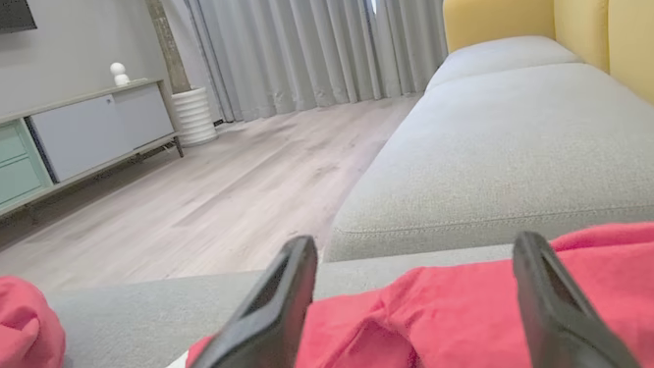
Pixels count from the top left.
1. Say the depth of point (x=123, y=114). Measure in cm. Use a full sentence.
The z-distance from the camera to point (x=123, y=114) is 275.9 centimetres.
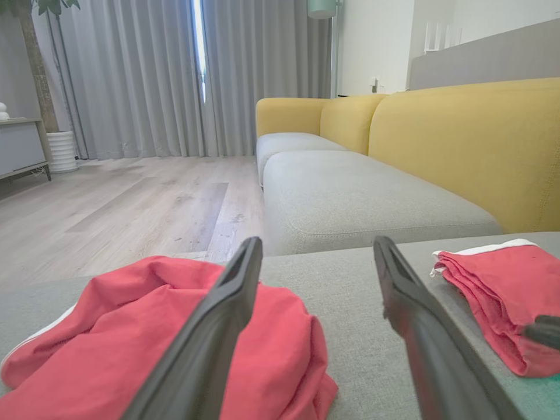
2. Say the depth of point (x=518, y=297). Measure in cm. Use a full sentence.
The z-distance from the camera to point (x=518, y=297) is 22.8 centimetres.
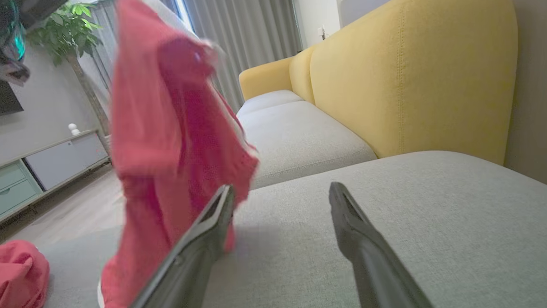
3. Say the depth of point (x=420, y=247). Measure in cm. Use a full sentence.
The z-distance from the camera to point (x=420, y=247) is 23.3 centimetres.
